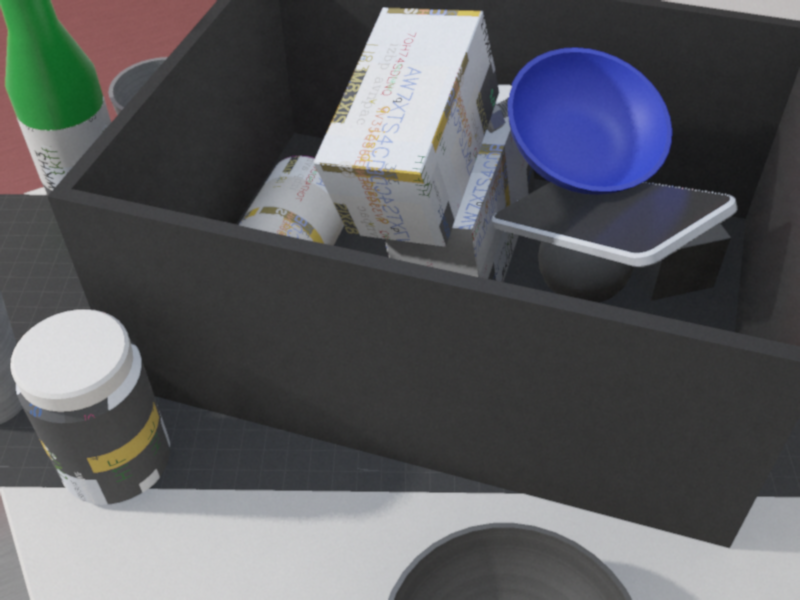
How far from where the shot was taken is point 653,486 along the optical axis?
0.518 m

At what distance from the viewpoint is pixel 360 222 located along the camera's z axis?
0.576 metres

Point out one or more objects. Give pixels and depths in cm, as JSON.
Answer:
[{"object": "box", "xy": [411, 125], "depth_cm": 53.1}, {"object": "jar", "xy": [91, 406], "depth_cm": 49.6}]

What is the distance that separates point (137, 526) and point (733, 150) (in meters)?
0.492

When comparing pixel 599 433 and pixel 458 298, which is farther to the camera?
pixel 599 433

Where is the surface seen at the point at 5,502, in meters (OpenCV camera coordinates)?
(-0.242, 0.124, 0.566)

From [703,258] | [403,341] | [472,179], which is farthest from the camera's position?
[703,258]

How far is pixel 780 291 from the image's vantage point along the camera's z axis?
0.511 meters

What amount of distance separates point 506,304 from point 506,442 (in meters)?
0.116

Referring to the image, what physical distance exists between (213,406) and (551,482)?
22.3 cm

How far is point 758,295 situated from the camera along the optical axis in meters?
0.582

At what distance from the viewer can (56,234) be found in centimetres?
72.7

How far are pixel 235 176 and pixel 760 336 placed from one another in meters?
0.393

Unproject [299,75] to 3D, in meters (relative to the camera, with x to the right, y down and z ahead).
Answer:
(-0.083, -0.185, 0.760)

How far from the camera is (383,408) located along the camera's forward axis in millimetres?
545

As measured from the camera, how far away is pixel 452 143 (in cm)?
55.3

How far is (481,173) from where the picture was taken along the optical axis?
611 mm

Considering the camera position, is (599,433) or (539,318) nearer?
(539,318)
